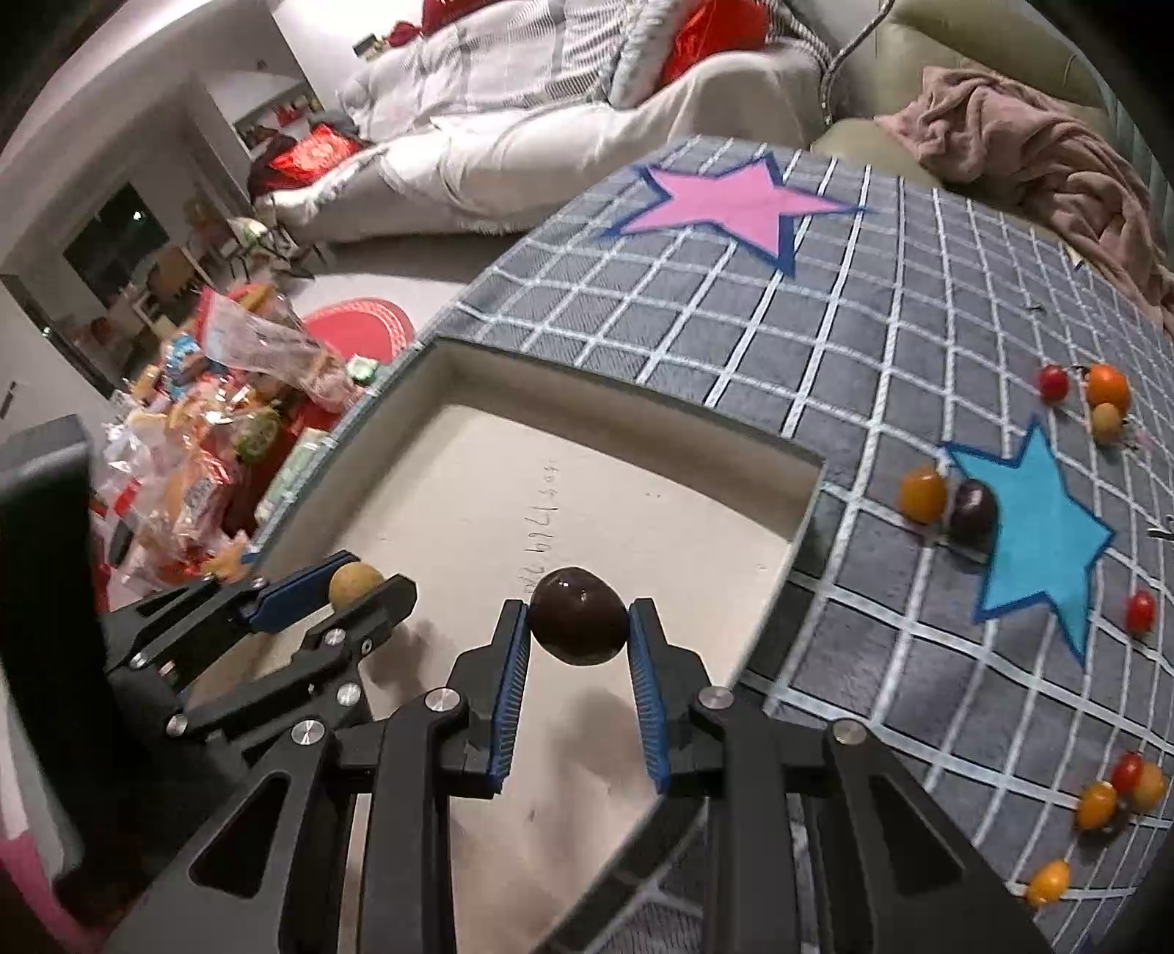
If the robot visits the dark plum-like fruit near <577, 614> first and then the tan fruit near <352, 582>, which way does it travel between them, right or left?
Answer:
Left
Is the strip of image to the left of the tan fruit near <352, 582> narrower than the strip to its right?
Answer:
Yes
